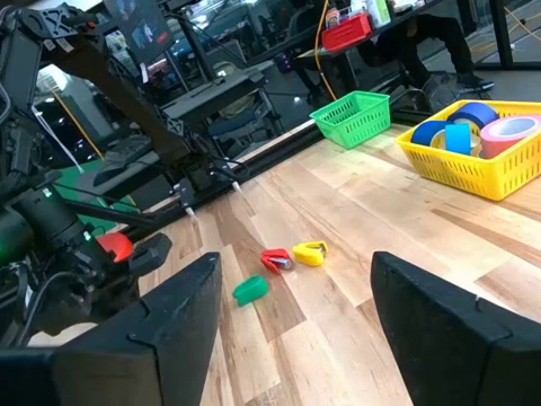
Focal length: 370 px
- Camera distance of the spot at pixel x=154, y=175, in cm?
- roughly 112.0 cm
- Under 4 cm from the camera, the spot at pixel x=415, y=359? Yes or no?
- no
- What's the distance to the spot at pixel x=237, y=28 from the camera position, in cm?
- roughly 337.4 cm
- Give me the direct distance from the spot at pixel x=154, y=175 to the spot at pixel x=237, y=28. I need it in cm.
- roughly 272.6 cm
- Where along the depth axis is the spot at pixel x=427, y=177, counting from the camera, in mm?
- roughly 463 mm
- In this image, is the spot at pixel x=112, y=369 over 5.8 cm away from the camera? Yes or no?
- no
